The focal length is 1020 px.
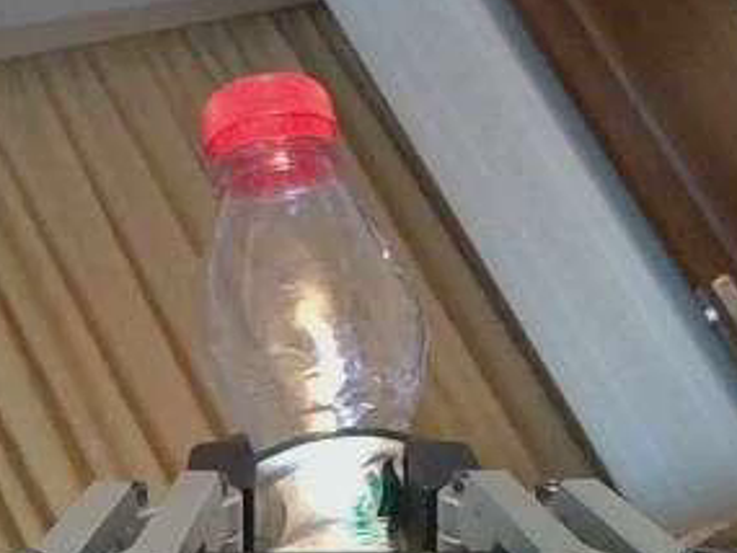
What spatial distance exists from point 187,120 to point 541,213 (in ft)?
3.249

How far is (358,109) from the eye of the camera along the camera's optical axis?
3.122 meters

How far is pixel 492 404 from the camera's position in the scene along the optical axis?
295.5cm

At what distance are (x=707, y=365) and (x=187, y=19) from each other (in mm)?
1691

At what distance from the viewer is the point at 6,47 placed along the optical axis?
2.489 m

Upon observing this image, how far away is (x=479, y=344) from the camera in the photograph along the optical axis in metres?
3.002

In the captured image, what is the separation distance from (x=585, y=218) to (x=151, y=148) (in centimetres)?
116.0

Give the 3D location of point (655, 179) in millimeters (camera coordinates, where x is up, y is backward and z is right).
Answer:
(211, -2239, 611)

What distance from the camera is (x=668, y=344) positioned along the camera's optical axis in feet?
7.605

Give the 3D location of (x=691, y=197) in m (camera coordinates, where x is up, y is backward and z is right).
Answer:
(0.173, -2.259, 0.693)

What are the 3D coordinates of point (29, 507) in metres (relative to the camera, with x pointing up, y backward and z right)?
(-0.494, -2.138, -0.723)

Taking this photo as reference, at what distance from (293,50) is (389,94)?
0.627 metres

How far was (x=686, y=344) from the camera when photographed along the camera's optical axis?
2285 mm

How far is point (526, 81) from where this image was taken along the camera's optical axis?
2363mm

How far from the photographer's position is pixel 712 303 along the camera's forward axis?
7.173 ft

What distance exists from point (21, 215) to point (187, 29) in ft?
2.818

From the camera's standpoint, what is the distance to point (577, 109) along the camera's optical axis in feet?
7.403

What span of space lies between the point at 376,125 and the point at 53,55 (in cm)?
101.0
